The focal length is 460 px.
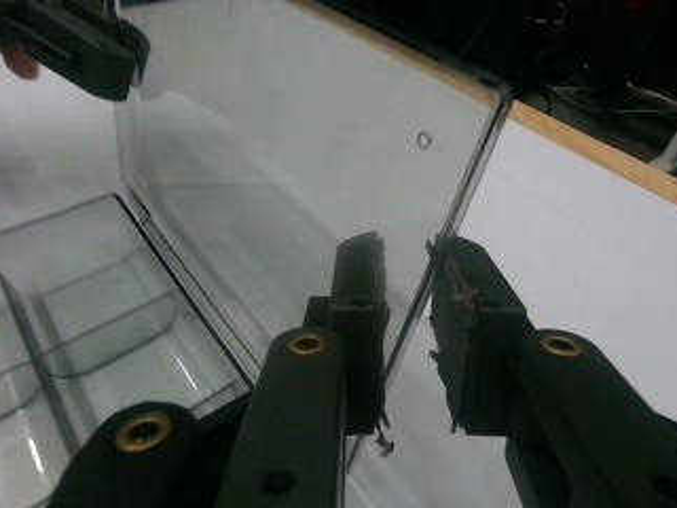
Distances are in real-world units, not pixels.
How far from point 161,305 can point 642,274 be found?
0.283 meters

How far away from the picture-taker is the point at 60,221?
226mm

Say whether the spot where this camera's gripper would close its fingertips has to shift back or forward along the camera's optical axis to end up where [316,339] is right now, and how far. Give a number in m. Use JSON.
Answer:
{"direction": "back", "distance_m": 0.044}

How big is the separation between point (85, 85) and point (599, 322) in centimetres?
27.7

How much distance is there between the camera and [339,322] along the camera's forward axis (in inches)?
2.92

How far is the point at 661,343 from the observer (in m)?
0.240

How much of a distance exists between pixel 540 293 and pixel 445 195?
0.673 ft

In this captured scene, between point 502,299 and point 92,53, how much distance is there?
0.608 ft

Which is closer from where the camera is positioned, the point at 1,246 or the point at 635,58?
the point at 1,246

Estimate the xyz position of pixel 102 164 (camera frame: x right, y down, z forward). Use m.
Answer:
(-0.164, -0.063, 0.328)

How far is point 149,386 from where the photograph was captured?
0.211 meters

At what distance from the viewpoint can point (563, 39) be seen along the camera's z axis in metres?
1.785

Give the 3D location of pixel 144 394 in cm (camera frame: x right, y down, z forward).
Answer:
(-8.6, 6.3, 20.8)

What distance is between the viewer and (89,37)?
184mm

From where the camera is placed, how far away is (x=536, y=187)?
33.3 centimetres

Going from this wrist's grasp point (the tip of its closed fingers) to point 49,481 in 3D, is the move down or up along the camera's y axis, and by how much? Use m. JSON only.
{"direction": "down", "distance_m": 0.081}

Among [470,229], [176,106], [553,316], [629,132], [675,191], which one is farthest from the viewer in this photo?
[629,132]

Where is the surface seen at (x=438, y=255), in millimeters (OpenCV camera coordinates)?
(20, 0, 89)

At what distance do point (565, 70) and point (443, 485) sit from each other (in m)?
2.095

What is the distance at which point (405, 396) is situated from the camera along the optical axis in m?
0.213

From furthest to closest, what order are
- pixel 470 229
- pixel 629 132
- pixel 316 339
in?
1. pixel 629 132
2. pixel 470 229
3. pixel 316 339

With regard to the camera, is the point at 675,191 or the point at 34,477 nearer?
the point at 34,477

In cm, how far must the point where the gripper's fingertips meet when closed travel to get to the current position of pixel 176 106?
12.1

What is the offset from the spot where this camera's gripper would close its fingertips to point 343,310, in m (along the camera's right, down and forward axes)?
(-0.013, 0.003, -0.038)

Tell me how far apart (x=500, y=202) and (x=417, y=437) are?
18.5 cm

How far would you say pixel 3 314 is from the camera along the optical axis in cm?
23.7

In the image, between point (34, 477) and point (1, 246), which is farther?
point (1, 246)
